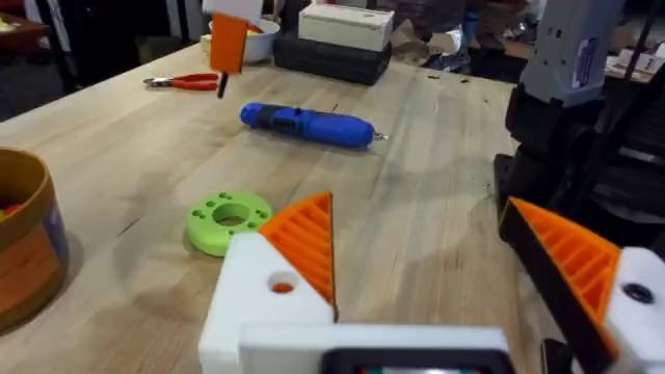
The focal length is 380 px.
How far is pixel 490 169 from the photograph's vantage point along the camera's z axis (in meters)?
0.556

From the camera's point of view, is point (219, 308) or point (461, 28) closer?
point (219, 308)

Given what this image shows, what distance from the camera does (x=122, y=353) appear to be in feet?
0.944

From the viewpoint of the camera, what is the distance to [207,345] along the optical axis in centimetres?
11.2

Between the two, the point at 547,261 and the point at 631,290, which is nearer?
the point at 631,290

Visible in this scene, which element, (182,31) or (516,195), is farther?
(182,31)

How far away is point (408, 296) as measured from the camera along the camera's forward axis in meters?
0.355

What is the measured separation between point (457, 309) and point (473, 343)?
27.0 cm

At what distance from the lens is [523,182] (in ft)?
1.485

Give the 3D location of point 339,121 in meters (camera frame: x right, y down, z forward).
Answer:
(0.014, -0.102, 0.549)

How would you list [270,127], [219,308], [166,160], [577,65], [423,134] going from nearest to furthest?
1. [219,308]
2. [577,65]
3. [166,160]
4. [270,127]
5. [423,134]

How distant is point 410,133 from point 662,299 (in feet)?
1.681

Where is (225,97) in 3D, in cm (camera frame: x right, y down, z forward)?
(-18.9, -17.1, 69.0)

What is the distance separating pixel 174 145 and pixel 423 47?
3.802 feet

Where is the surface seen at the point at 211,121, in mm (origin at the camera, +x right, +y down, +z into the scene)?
(-190, -113, 609)

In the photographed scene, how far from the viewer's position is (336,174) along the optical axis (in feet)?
1.685

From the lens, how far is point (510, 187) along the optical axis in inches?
18.57

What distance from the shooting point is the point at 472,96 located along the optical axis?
795mm

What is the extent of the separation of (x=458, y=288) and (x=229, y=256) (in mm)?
288

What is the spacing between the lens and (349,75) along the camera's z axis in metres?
0.789

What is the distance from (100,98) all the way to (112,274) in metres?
0.425

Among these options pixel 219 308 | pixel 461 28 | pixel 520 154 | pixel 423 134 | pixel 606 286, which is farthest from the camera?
pixel 461 28

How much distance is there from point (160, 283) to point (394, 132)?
1.394ft
